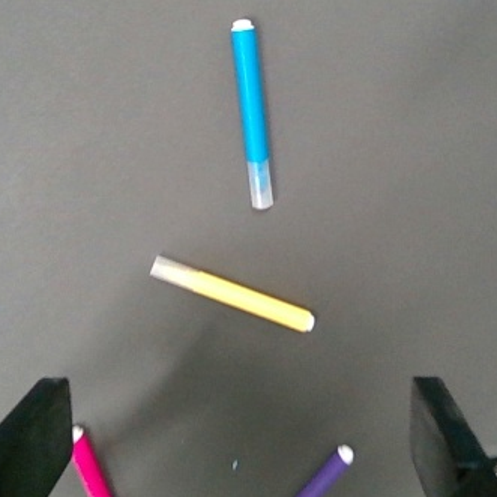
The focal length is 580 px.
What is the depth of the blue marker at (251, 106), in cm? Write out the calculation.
Physical size ≈ 13.5 cm
Endpoints: (241, 19), (264, 207)
Apparent size = √((264 - 241)² + (207 - 19)²) = 189 px
Depth = focal length × physical size / apparent size = 580 × 13.5 / 189 = 41.4 cm
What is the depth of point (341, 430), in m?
0.497
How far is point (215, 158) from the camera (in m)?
0.427
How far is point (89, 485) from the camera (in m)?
0.494
